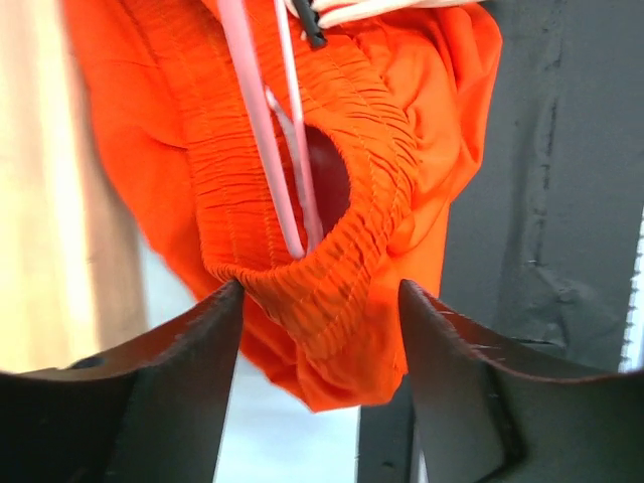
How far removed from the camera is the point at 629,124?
0.731 feet

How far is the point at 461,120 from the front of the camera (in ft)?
0.692

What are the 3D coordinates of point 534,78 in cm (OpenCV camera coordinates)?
(11.9, -9.4, 22.1)

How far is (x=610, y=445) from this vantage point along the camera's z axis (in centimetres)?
4.5

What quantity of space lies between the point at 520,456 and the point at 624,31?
25.4cm

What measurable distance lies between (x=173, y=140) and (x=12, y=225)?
13.2 cm

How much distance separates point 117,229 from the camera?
0.221 m

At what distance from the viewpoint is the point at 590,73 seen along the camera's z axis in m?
0.220

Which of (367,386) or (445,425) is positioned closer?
(445,425)

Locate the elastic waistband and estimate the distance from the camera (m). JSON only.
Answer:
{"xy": [236, 186], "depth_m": 0.184}

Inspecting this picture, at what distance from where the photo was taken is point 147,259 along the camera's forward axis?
0.797ft

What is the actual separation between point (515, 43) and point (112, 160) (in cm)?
22.5

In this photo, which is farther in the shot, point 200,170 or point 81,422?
point 200,170

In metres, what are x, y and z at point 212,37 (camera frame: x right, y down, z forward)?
(-0.051, -0.094, 0.177)

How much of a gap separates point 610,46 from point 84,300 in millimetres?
314

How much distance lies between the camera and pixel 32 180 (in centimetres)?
23.6

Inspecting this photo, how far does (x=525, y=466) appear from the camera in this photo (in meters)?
0.063

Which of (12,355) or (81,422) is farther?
(12,355)
